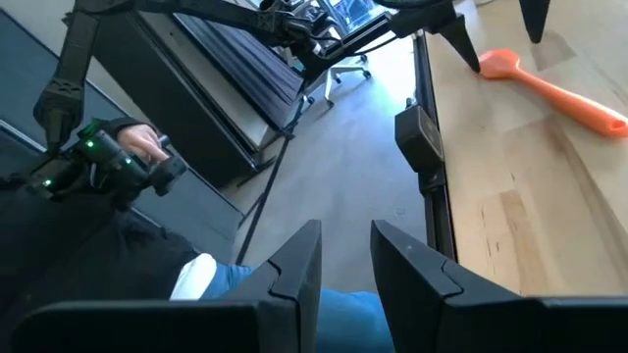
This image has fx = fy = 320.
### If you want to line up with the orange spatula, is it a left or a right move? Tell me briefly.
Easy: right.

